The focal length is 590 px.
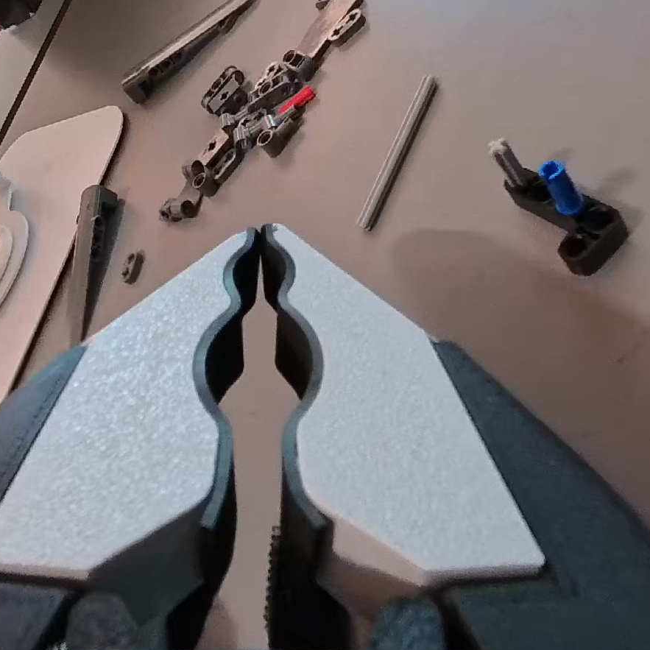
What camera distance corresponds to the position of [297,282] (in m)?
0.110

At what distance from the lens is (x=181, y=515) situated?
0.224 feet

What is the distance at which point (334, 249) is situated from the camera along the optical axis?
195mm

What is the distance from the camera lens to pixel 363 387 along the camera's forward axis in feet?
0.290

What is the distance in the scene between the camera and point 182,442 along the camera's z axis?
0.252 feet

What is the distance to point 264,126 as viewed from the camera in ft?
0.764
